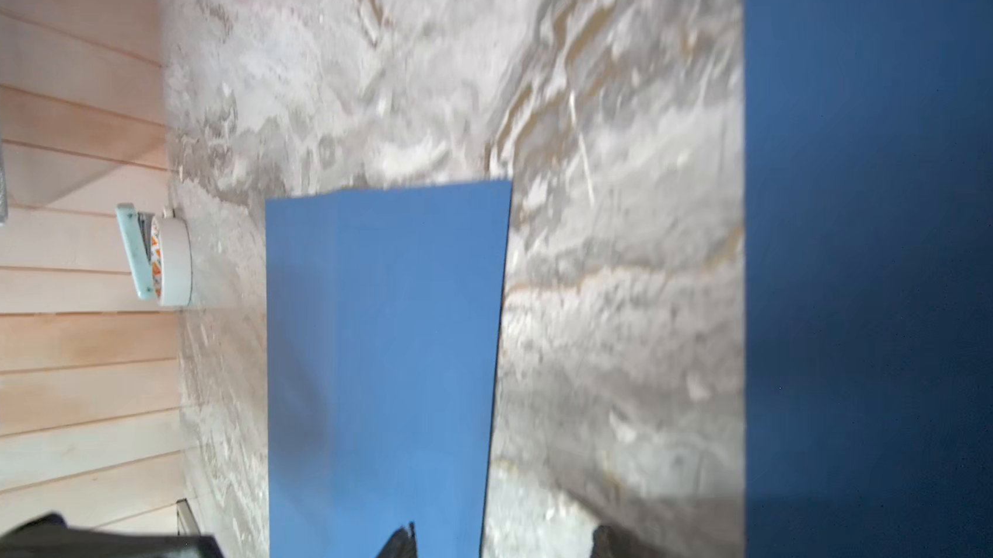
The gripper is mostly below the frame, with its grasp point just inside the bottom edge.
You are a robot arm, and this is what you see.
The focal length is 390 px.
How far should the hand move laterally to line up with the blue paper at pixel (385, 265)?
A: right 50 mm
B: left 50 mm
B
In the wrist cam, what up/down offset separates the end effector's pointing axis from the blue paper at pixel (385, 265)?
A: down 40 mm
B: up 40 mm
B
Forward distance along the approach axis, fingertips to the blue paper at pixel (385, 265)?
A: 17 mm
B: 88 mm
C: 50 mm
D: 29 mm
B
